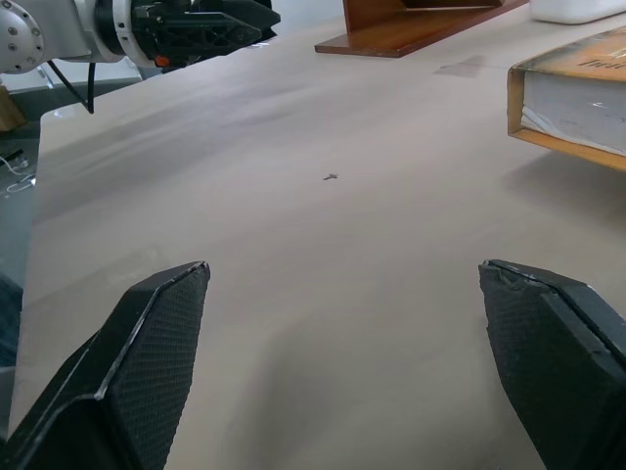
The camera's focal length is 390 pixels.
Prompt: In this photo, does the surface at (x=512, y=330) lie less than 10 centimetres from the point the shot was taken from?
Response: yes

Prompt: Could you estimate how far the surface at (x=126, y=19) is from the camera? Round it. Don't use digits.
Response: twenty-nine centimetres

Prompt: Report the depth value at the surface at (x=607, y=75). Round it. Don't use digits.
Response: fourteen centimetres

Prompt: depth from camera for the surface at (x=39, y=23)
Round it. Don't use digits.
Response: twenty-nine centimetres

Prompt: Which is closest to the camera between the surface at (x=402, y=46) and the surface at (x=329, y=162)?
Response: the surface at (x=329, y=162)

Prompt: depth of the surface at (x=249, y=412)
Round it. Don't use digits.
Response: eleven centimetres

